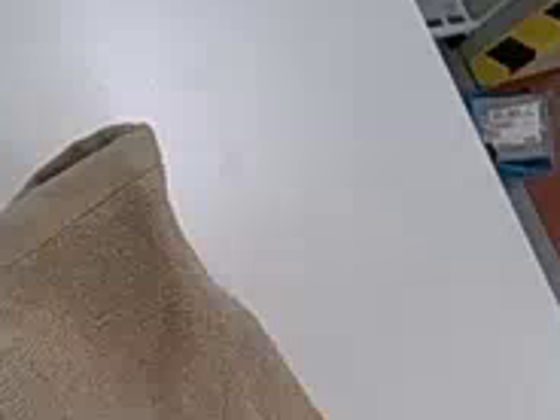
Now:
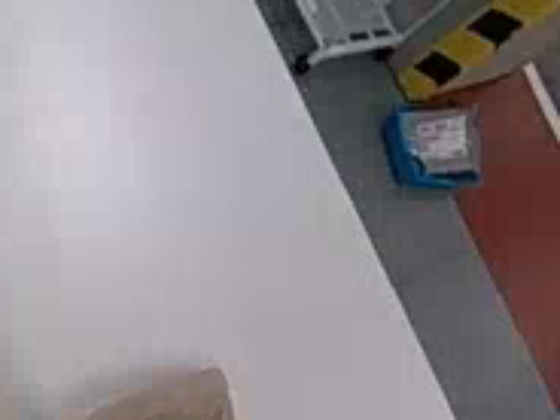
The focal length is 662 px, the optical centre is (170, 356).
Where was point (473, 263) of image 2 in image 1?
[544, 251]
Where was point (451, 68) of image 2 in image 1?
[526, 54]
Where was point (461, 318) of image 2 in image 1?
hidden
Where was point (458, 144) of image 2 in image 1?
[531, 131]
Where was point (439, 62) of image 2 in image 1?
[513, 48]
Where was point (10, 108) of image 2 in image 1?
[212, 42]
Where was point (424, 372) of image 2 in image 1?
[556, 302]
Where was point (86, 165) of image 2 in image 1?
[273, 95]
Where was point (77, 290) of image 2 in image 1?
[271, 200]
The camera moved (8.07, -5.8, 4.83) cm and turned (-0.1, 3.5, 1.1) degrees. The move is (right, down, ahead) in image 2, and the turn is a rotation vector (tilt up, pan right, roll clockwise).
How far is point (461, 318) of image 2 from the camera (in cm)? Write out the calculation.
Match in image 1: hidden, so can't triangulate
Depth by eye ≈ 191.4 cm
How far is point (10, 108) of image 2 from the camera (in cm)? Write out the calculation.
Match in image 1: (212, 42)
Lens distortion: small
Corrected for the turn = (212, 42) rotated by (0.1, -3.5, -1.1) degrees = (165, 41)
Disparity in x = 165 - 10 = 155 px
Pixels from centre = 165 - 170 = -5 px
Depth = (focal length · move right - pixels from centre · move ahead) / disparity = (662 · 8.07 - (-5) · 4.83) / 155 = (5342.34 - (-24.15)) / 155 = 5366.49 / 155 = 34.6 cm
